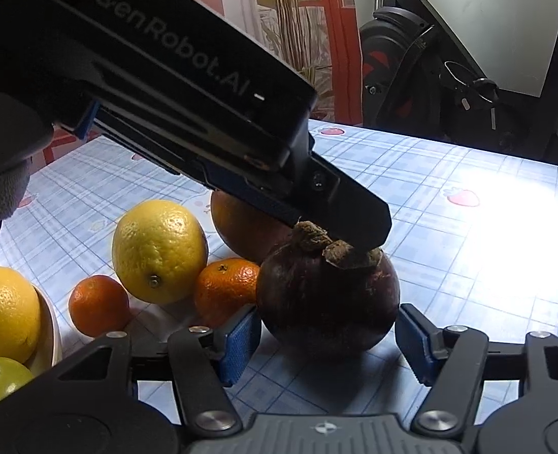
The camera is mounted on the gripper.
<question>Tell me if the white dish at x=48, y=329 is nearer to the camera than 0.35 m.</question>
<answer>Yes.</answer>
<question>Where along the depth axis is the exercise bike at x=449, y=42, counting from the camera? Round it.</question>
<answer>Roughly 82 cm from the viewpoint.</answer>
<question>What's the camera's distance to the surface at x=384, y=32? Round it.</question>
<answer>Estimated at 99 cm.</answer>
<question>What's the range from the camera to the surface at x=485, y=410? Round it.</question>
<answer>Looks like 12 cm.</answer>
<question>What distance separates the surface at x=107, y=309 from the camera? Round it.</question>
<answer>Its depth is about 18 cm.</answer>
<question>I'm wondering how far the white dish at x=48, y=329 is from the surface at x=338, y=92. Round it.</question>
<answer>Somewhere around 104 cm.</answer>
